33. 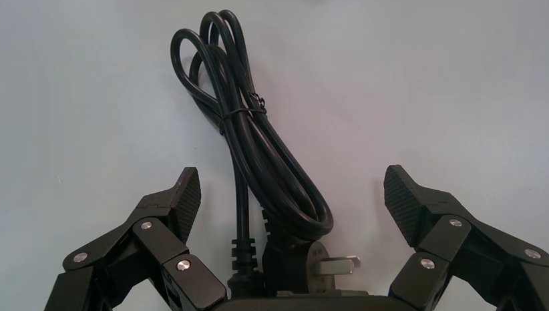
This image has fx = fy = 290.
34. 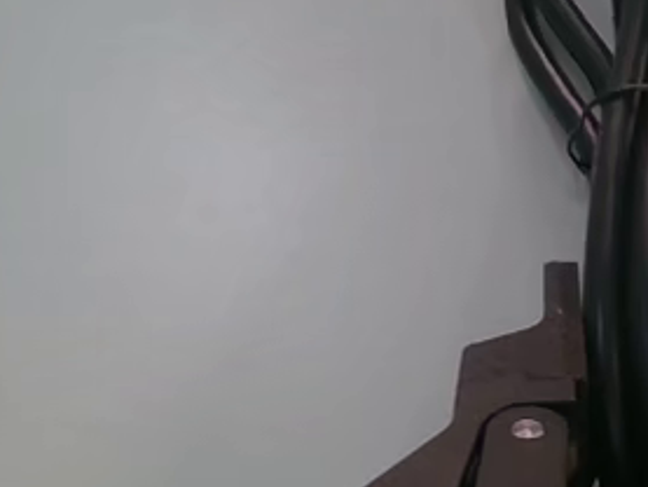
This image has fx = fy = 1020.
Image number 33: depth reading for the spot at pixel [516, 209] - 15.0 cm
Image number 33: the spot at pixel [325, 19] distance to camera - 22.1 cm
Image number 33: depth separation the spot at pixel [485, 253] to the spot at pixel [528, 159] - 6.2 cm
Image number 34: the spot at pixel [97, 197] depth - 21.7 cm
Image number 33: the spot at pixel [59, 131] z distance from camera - 21.0 cm
